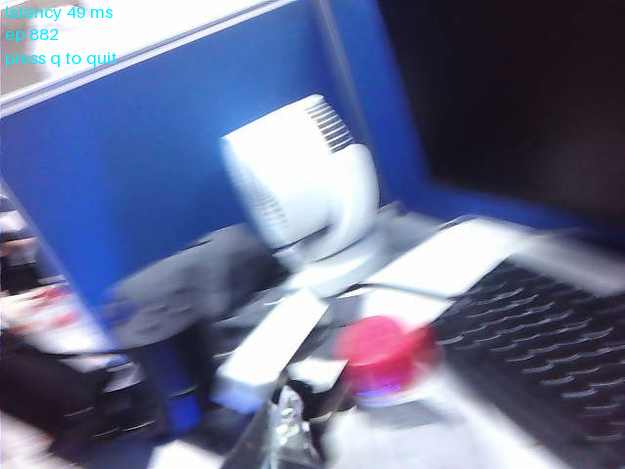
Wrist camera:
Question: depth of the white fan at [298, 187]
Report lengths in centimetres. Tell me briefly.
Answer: I'd estimate 59.3 cm.

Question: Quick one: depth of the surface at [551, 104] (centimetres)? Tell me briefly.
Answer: Approximately 31.7 cm.

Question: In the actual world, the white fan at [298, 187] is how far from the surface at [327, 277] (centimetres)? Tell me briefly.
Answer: ~14.2 cm

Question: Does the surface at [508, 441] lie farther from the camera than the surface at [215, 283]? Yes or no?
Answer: No

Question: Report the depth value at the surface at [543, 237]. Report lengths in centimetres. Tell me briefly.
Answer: 55.3 cm from the camera.

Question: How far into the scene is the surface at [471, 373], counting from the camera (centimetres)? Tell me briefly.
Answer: About 39.2 cm from the camera.

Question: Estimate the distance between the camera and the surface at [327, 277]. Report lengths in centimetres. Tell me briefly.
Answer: Approximately 64.3 cm.

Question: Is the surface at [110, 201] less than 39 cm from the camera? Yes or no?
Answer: No

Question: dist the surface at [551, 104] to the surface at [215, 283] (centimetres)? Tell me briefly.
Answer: Just about 43.2 cm.

